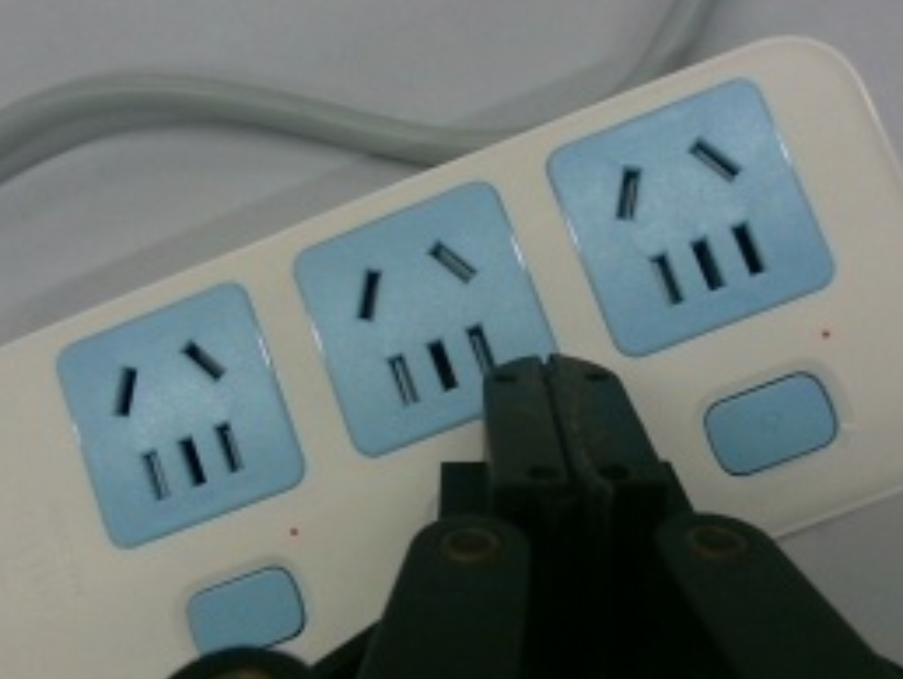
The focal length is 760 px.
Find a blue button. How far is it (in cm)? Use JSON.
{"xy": [768, 425], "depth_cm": 11.0}
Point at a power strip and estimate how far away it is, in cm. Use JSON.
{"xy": [166, 463], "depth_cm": 11.8}
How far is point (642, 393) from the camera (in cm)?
11.2
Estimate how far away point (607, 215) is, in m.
0.115
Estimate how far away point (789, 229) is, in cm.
11.2
